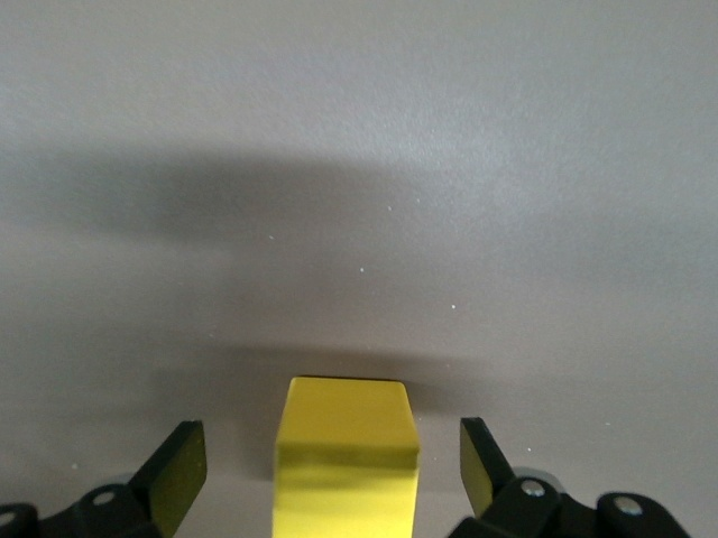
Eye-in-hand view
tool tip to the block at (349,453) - 0.8 inches
